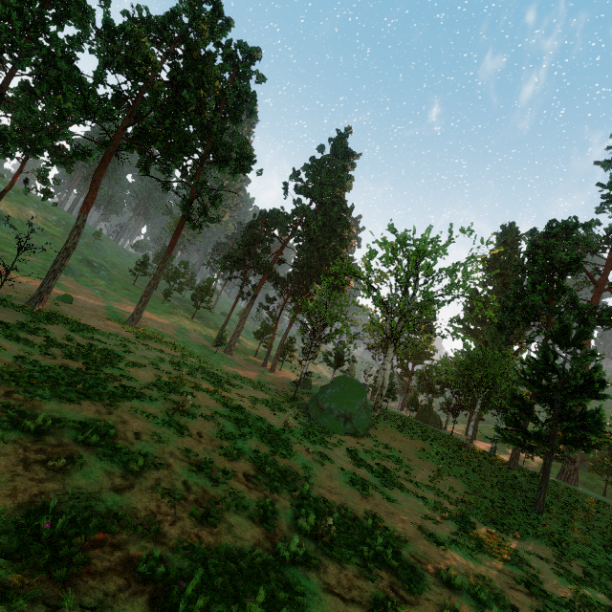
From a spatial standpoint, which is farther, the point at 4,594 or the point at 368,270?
the point at 368,270

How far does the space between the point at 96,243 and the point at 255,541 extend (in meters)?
77.4

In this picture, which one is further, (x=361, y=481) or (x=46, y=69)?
(x=46, y=69)

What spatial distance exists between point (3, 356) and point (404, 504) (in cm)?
1994

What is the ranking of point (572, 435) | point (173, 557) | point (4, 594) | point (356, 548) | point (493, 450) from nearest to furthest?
point (4, 594) → point (173, 557) → point (356, 548) → point (572, 435) → point (493, 450)

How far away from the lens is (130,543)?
6262 millimetres

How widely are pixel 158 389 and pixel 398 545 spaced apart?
44.6 feet

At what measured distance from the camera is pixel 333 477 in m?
15.7

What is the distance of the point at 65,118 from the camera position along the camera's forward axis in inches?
932

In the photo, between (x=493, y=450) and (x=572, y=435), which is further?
(x=493, y=450)

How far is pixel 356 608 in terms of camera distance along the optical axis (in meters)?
7.27

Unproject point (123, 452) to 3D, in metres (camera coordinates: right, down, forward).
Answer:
(-5.61, 4.52, 9.42)

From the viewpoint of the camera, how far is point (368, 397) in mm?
74750

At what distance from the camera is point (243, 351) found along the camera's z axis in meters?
54.8

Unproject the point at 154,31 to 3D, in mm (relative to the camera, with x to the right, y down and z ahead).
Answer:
(-14395, -26111, 29062)

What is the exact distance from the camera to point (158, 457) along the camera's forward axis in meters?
10.1

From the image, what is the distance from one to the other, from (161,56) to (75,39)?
34.9ft

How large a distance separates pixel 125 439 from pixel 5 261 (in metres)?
40.3

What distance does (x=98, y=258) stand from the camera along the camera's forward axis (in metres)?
61.7

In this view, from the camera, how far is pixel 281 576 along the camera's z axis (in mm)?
7301

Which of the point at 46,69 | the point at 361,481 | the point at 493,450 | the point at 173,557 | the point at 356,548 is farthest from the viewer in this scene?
the point at 493,450

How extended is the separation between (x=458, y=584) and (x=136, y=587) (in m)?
10.00

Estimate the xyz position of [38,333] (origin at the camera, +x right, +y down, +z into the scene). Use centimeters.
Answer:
(-1578, 161, 1806)
